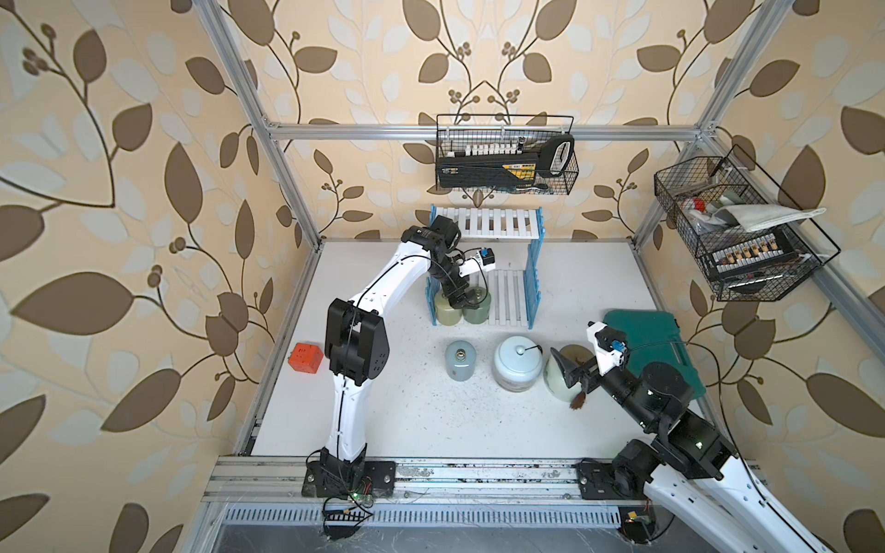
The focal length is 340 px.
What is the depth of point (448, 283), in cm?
80.1
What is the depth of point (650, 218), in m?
1.16
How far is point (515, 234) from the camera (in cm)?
86.6
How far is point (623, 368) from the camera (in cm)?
60.9
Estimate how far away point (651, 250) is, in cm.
120.3
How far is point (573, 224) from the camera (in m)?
1.20
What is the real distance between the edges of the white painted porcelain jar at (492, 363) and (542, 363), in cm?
12.0
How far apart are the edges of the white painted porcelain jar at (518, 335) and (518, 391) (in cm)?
13.5
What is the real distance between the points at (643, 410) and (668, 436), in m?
0.05
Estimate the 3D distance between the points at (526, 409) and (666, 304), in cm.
61.7
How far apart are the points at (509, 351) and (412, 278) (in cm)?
34.6
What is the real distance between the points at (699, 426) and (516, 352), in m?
0.38
